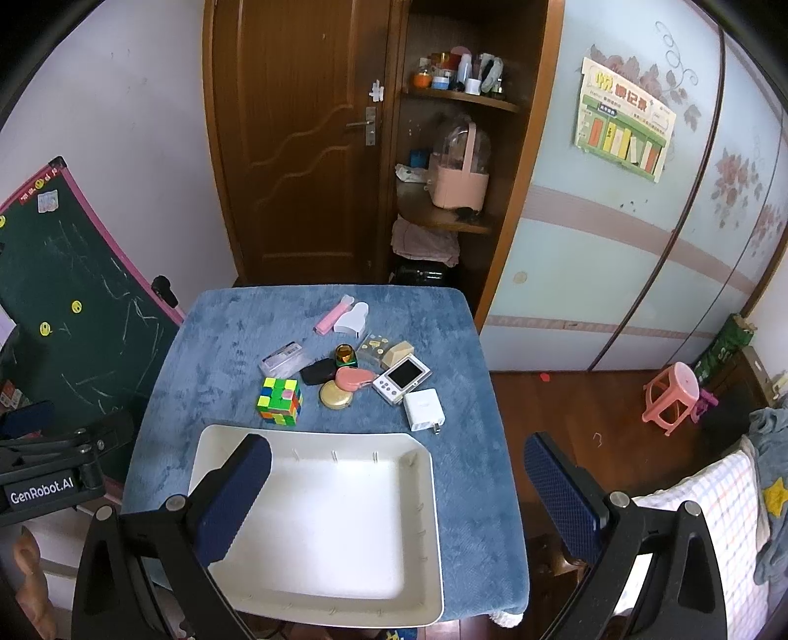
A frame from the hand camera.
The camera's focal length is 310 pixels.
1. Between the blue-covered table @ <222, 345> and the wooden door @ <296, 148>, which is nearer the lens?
the blue-covered table
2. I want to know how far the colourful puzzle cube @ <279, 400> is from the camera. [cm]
41.6 cm
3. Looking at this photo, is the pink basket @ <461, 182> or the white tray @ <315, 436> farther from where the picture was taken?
the pink basket
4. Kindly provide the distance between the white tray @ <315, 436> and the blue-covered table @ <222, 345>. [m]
0.326 m
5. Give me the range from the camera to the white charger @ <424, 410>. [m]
0.451 m
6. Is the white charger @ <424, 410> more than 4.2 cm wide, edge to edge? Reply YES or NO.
YES
